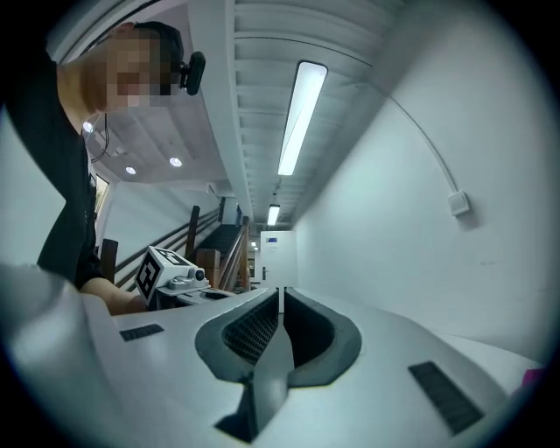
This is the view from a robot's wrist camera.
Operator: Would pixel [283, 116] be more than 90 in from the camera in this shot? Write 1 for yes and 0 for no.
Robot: 0
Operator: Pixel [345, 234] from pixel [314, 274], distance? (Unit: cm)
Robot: 101.5
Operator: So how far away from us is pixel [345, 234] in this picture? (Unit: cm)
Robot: 124.1
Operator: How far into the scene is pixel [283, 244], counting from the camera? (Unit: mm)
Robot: 3119
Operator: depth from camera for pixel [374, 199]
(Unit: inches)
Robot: 34.0
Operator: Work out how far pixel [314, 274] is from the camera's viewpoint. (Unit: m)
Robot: 1.970
